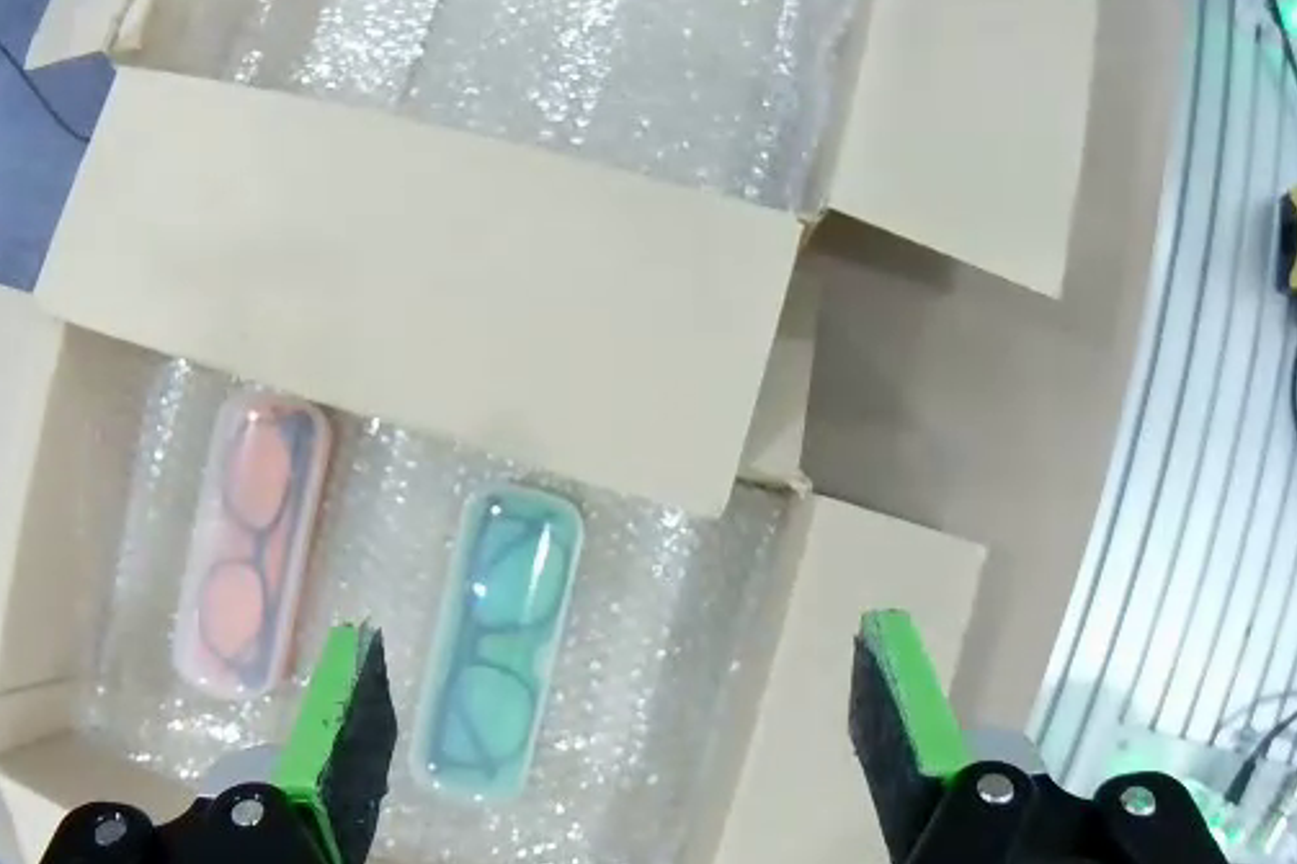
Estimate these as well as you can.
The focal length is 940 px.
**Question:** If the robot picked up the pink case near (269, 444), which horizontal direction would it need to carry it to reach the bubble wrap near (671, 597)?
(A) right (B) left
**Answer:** (A) right

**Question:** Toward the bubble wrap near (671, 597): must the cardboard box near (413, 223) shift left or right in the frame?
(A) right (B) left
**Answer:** (A) right

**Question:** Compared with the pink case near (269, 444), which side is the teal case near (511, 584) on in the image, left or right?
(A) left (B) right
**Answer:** (B) right

